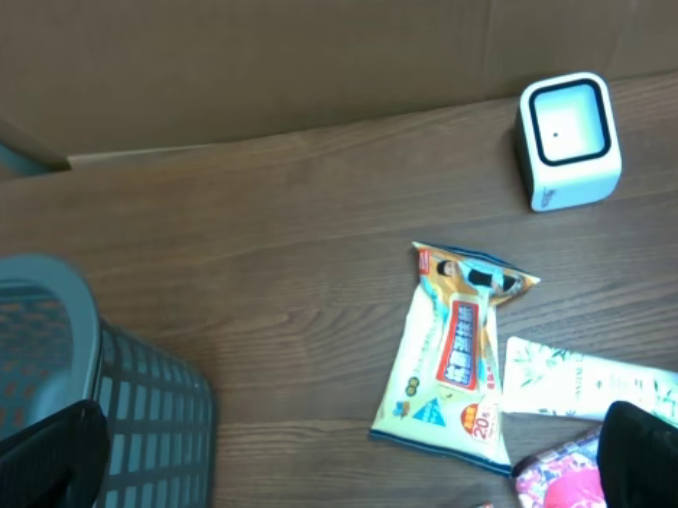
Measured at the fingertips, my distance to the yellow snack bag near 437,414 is 15.4 inches.
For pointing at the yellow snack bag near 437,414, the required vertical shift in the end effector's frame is down.
